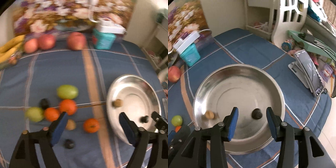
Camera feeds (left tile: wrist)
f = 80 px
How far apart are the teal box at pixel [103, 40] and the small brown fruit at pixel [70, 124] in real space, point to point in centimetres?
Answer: Roughly 31.9 cm.
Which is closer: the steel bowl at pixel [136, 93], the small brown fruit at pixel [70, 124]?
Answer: Going with the small brown fruit.
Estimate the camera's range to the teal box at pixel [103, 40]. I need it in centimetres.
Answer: That's 28.5 cm.
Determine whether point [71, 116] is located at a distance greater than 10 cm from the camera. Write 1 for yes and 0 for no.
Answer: 1
